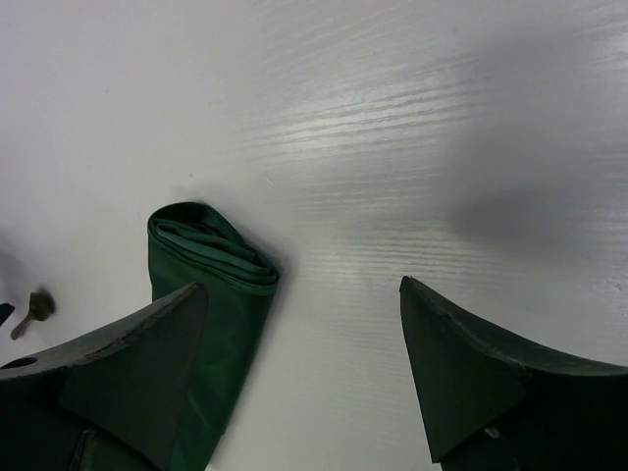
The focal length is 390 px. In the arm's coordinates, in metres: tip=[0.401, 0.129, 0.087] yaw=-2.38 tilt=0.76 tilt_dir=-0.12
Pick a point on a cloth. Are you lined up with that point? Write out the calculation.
Cloth: pixel (194, 245)
Spot straight below the gripper: (366, 244)
Gap right in the picture ≈ -0.089 m
Gap up in the picture ≈ -0.005 m
Picture right, in the arm's axes = (cos(yaw), sin(yaw)) = (cos(-2.38), sin(-2.38)) = (-0.724, -0.690)
Picture up, in the arm's axes = (-sin(yaw), cos(yaw)) = (0.690, -0.724)
Move = gap right × picture right + gap up × picture up = -0.089 × (-0.724, -0.690) + (-0.005) × (0.690, -0.724) = (0.061, 0.065) m
Target = tip + move = (0.401, 0.129) + (0.061, 0.065) = (0.462, 0.194) m
Length of the move = √(0.061² + 0.065²) = 0.089 m
Lined up (within 0.02 m)? 0.089 ≥ 0.02, so no
